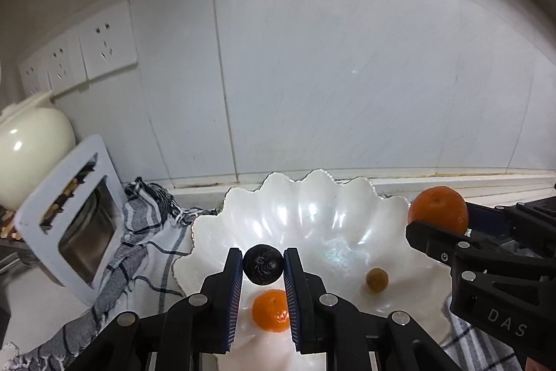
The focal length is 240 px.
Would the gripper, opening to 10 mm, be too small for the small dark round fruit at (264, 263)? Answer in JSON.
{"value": true}
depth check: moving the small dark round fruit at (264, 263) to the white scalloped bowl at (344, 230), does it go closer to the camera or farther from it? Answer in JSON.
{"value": "farther"}
